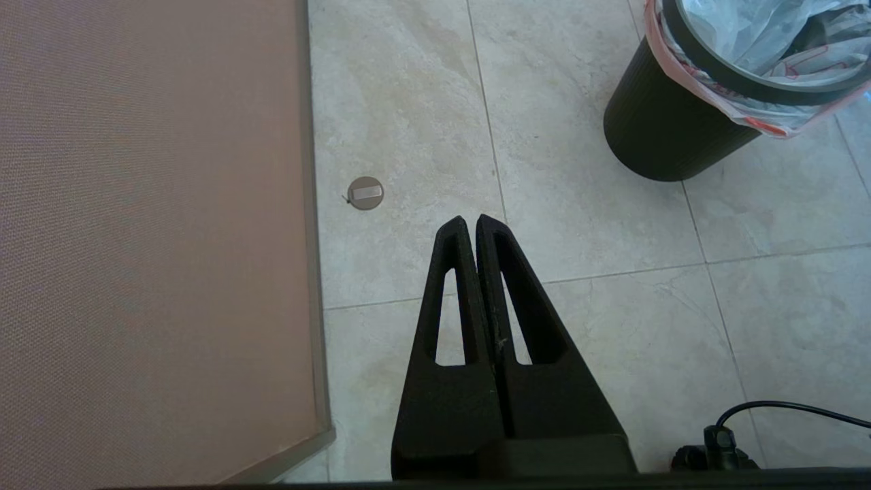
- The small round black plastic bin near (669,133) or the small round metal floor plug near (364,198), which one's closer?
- the small round black plastic bin
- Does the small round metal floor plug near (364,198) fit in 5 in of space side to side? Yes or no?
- yes
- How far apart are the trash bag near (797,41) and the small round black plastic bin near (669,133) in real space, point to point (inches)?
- about 6.7 in
